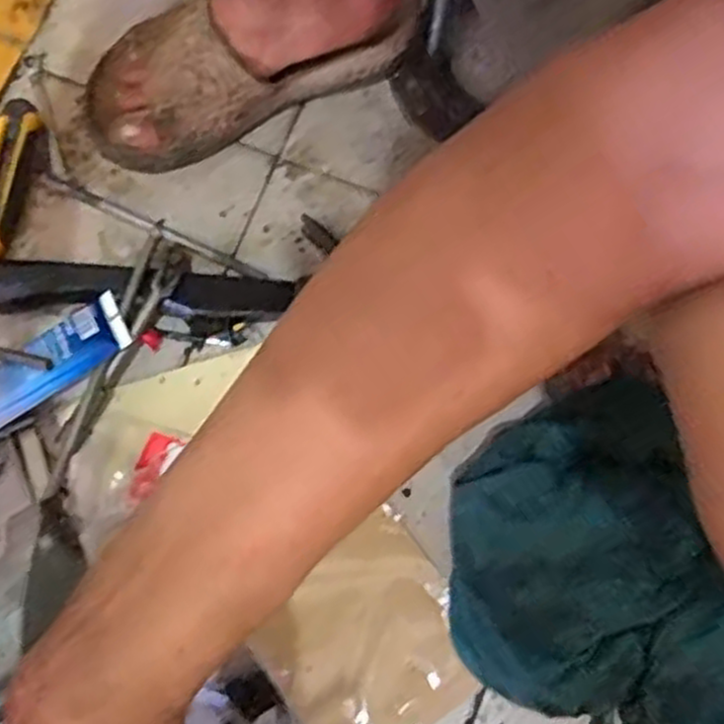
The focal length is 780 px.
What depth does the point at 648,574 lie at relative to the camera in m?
0.509

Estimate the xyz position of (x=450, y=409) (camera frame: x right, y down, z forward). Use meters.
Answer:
(0.029, 0.016, 0.257)

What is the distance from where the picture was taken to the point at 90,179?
0.646 meters

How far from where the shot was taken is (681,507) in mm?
506

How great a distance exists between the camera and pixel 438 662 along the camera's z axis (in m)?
0.544

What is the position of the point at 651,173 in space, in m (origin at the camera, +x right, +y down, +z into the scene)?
(0.088, -0.057, 0.252)

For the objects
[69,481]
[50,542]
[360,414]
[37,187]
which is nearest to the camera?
[360,414]

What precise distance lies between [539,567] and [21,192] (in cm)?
50.0

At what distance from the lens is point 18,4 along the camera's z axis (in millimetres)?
694

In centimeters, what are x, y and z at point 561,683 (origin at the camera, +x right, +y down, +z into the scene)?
(13.2, 21.4, 51.3)

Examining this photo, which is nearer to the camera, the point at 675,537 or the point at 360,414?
the point at 360,414

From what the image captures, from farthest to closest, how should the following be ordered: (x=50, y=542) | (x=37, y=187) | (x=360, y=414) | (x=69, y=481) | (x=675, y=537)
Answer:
(x=37, y=187) → (x=69, y=481) → (x=675, y=537) → (x=50, y=542) → (x=360, y=414)

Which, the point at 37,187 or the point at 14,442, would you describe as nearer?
the point at 14,442

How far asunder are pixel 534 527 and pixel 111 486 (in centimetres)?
30.8

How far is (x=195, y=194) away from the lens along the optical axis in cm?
64.6

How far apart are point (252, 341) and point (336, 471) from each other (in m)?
0.377

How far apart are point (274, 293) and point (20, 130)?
0.252 meters

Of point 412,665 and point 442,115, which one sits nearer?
point 412,665

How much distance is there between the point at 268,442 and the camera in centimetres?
24.0

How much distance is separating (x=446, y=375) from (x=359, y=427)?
3.4cm

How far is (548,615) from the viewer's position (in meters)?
0.518

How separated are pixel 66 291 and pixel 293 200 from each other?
0.197 metres

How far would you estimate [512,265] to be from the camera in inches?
10.18
